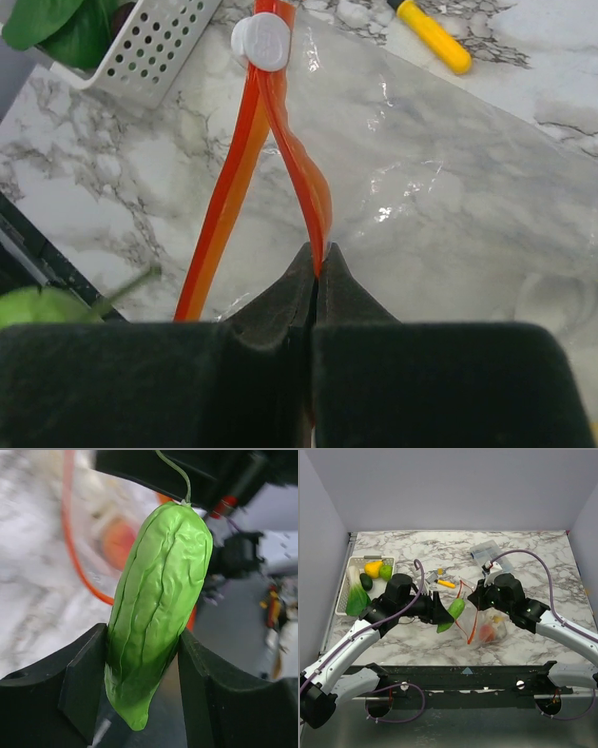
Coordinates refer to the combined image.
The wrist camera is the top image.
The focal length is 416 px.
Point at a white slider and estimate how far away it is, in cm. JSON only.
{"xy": [261, 43], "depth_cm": 11.2}
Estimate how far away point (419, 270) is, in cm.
31.8
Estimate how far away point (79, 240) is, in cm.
44.7
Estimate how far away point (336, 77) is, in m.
0.377
